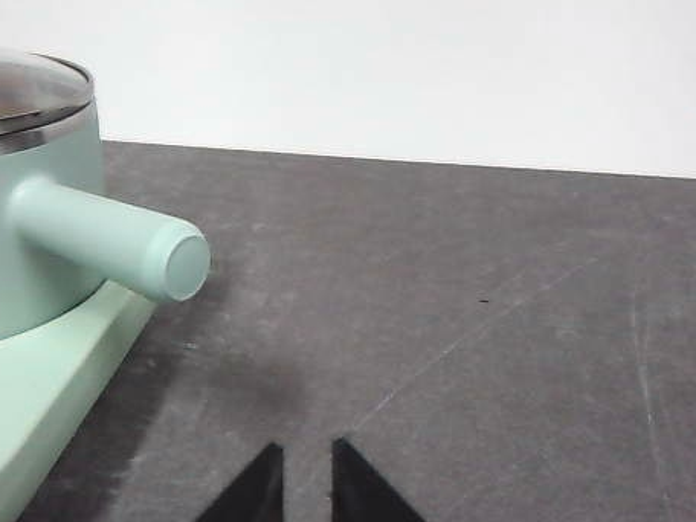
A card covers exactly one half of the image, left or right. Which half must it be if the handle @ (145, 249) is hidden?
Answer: left
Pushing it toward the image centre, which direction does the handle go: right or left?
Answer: right
